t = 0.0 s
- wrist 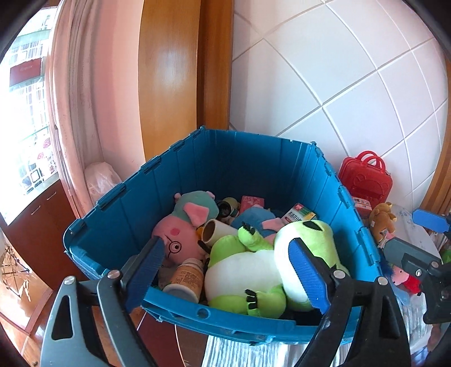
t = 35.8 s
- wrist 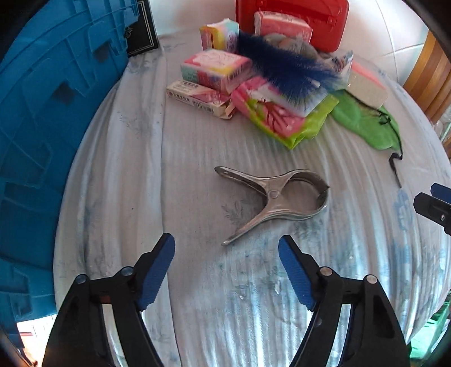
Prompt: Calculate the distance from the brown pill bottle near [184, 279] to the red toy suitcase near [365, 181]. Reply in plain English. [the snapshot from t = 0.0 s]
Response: The real-world distance between the brown pill bottle near [184, 279] and the red toy suitcase near [365, 181] is approximately 80.9cm.

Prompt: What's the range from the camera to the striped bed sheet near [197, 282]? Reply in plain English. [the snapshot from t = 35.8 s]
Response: The camera's distance to the striped bed sheet near [197, 282] comes out to 15.8cm.

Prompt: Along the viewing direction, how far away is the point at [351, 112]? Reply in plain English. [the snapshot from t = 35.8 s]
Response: Seen from the camera, the point at [351, 112] lies at a depth of 20.5cm.

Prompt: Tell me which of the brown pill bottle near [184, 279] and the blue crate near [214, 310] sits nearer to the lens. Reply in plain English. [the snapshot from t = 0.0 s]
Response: Of the brown pill bottle near [184, 279] and the blue crate near [214, 310], the one in front from the camera's view is the blue crate.

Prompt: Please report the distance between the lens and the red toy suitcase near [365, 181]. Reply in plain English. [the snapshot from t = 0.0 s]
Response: Measured from the camera, the red toy suitcase near [365, 181] is 59.5cm away.

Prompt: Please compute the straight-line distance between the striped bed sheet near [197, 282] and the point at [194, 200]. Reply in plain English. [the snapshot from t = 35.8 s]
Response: Measured point to point, the striped bed sheet near [197, 282] and the point at [194, 200] are 9.0cm apart.

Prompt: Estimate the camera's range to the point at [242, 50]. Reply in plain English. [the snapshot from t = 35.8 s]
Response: Relative to the camera, the point at [242, 50] sits at a depth of 23.4cm.

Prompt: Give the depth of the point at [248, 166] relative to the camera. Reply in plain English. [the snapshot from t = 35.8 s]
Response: Seen from the camera, the point at [248, 166] lies at a depth of 19.5cm.

